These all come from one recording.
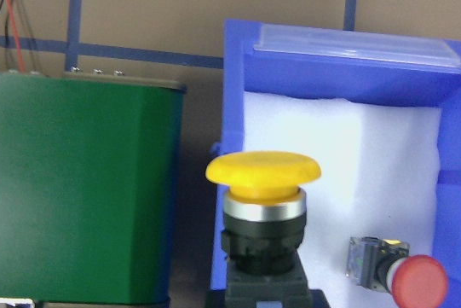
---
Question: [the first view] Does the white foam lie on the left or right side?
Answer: Right.

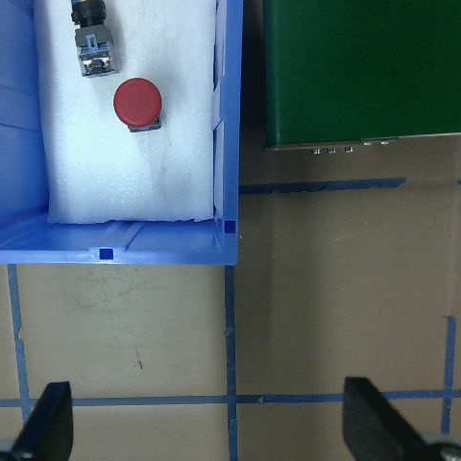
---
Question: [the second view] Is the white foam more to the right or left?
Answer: Left.

